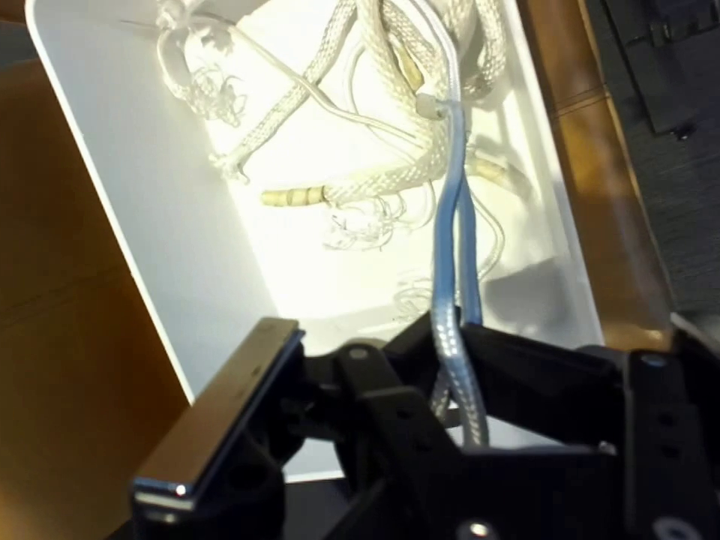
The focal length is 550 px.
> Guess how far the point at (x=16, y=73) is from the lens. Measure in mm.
roughly 439 mm
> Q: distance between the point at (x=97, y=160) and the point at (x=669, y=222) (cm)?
roughly 111.5 cm
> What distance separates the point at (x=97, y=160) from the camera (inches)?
roughly 15.2 in
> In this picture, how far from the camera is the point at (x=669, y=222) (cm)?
roughly 114.2 cm
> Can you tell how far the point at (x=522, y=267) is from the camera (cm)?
roughly 47.6 cm
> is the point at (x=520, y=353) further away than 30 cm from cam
no
